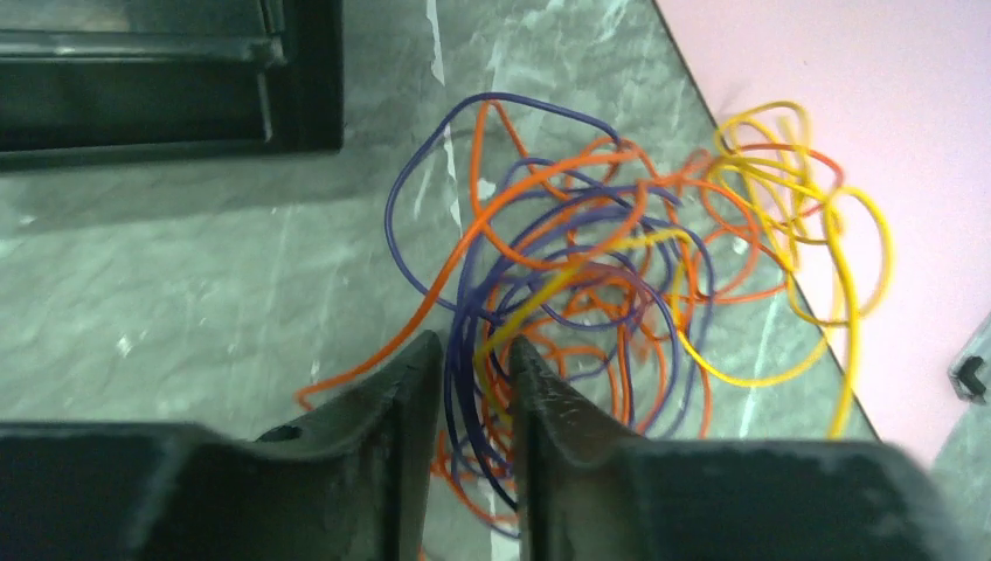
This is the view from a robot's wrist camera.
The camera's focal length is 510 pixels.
How big is the sideways gap from the hand to the pink clipboard at pixel x=882, y=63, and which way? 176 mm to the right
Project the fingertip-to-pink clipboard at pixel x=882, y=63 vector onto the approach axis: how long is it? 135 mm
